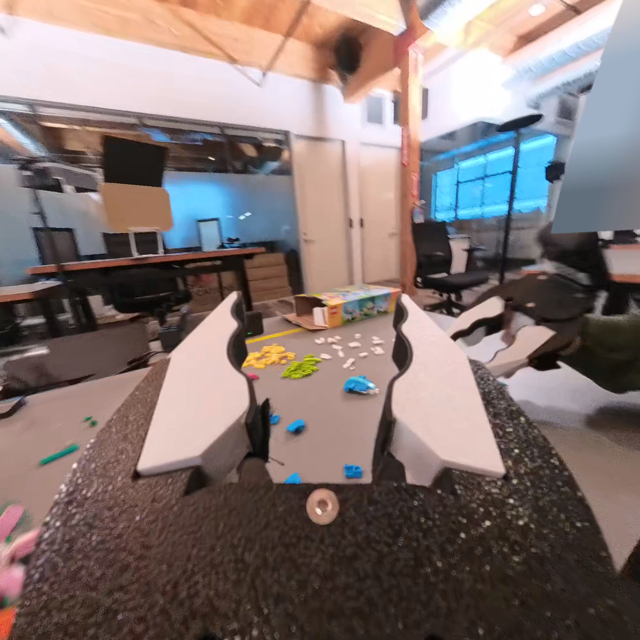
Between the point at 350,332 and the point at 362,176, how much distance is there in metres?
4.761

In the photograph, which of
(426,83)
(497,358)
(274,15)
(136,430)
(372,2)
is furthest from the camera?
(426,83)

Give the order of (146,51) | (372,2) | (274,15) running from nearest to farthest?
(372,2)
(146,51)
(274,15)

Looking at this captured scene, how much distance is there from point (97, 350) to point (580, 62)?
606.4cm

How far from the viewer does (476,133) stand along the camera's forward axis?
4233mm

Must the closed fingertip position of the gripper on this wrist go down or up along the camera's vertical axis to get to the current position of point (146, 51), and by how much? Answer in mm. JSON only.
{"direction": "up", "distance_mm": 2924}

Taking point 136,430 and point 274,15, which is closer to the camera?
point 136,430

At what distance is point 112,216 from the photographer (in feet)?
4.529

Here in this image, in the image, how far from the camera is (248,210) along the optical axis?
396.3cm

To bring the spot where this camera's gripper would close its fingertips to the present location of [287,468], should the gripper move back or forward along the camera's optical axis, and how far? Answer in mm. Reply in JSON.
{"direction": "forward", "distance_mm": 116}

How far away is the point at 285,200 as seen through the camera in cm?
418.1

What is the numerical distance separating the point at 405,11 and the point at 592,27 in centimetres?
207.3

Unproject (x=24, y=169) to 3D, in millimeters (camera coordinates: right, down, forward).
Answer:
(-1332, -679, 1209)

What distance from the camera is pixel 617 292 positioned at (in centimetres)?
123.3

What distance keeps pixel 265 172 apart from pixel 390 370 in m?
4.279

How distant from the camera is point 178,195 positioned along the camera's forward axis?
3.505m

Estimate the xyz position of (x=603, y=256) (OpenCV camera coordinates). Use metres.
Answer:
(0.268, -0.060, 0.254)

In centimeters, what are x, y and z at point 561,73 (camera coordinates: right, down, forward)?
(339.8, -345.9, 377.3)

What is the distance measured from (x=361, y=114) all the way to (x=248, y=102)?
1861 millimetres

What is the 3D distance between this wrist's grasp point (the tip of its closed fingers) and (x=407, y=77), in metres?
4.264

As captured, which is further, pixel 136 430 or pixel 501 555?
pixel 136 430

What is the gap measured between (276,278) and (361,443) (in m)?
4.141

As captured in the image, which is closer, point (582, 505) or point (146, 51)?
point (582, 505)

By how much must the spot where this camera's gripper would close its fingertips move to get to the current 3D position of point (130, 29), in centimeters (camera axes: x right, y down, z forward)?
(-196.5, -300.6, 263.7)

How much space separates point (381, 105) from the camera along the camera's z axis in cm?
447.7

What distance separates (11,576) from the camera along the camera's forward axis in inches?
6.06

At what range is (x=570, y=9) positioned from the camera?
3431 millimetres
